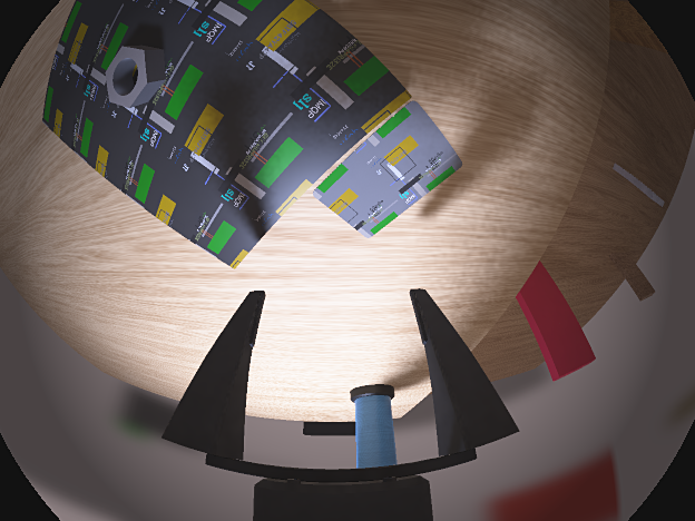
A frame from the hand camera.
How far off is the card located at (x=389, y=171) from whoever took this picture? about 138 millimeters
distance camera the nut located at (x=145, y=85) about 63 millimeters
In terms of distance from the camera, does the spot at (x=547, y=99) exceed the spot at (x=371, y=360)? no
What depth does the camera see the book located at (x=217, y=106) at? about 92 millimeters
